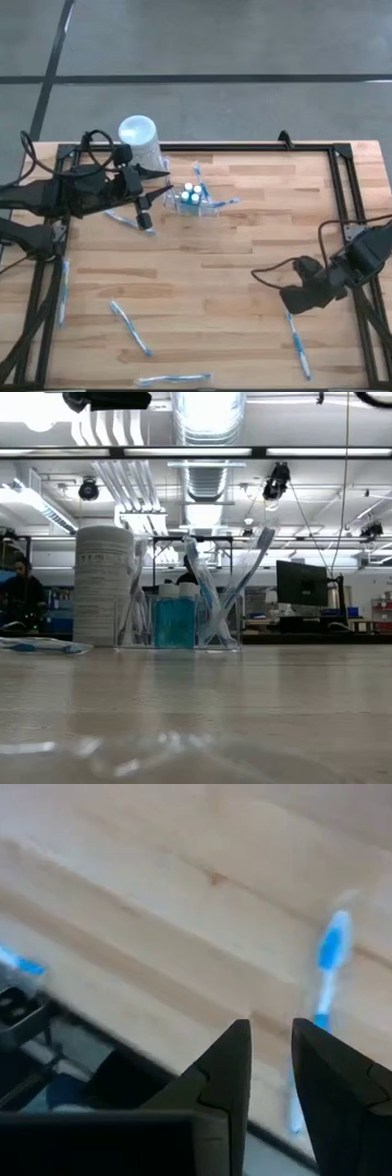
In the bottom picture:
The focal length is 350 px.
<question>How far would I have to move to get from the spot at pixel column 334, row 1157 to the loose toothbrush near column 330, row 957 in a straight line? Give it in mm.</question>
<answer>117</answer>
<question>What's the depth to the loose toothbrush near column 330, row 957? Give it in mm.</question>
<answer>172</answer>
<question>How far away from the viewer does the spot at pixel column 384, row 927 sit? Give it in mm.</question>
<answer>165</answer>
<question>Looking at this photo, what's the depth of the spot at pixel column 334, row 1157? Give it in mm.</question>
<answer>74</answer>
